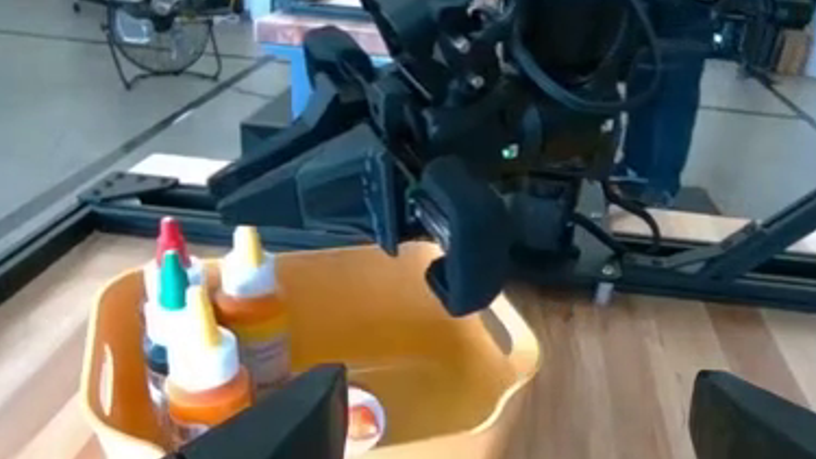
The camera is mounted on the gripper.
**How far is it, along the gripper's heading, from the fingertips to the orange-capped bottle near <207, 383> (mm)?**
Around 160 mm.

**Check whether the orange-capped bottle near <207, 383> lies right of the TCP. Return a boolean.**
False

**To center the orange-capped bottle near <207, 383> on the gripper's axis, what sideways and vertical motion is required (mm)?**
Left by 118 mm; down by 82 mm.

